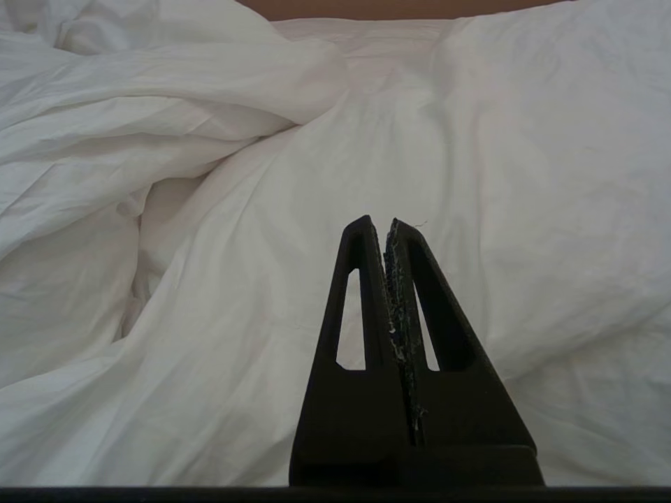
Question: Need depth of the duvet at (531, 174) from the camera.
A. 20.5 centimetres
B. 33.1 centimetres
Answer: B

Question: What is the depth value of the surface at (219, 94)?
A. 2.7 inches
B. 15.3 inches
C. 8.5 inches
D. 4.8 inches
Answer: B

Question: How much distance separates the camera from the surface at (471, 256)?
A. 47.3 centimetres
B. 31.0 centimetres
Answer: B

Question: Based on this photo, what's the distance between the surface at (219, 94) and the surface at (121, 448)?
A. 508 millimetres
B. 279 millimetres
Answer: B

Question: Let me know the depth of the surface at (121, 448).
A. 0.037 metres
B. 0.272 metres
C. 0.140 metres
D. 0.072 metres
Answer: B

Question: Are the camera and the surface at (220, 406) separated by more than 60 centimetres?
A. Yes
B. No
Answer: B

